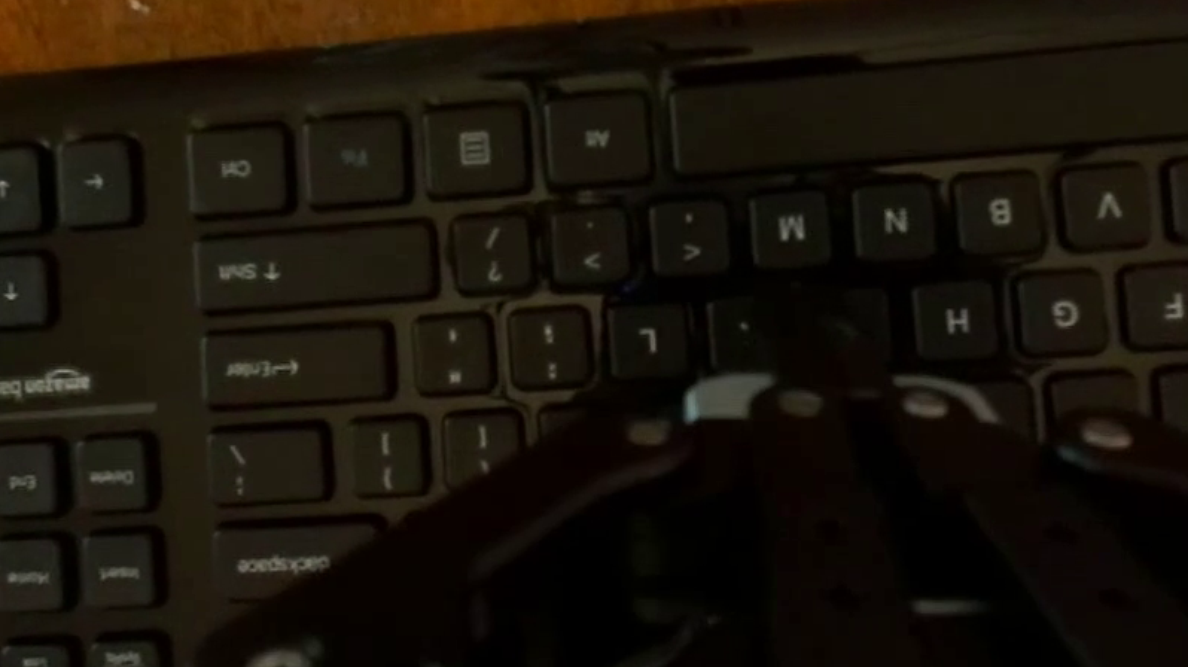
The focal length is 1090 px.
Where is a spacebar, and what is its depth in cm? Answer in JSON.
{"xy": [975, 109], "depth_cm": 20.0}
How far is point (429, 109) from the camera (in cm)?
21.4
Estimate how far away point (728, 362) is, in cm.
20.5
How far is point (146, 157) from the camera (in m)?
0.220
